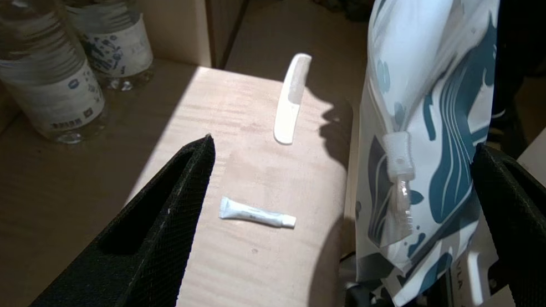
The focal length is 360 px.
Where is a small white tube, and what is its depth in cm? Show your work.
Position in the image: (257, 213)
Endpoints: (220, 207), (295, 219)
Span in the image = √((295 - 220)² + (219 - 207)²) = 76 px
Actual span ≈ 7.2 cm
Depth = focal length · actual span / span in the image = 360 · 7.2 / 76 = 34.1 cm
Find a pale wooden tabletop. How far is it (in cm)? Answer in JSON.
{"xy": [226, 269], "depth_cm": 31.1}
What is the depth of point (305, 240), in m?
0.340
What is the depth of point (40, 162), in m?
0.346
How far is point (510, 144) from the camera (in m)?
0.592
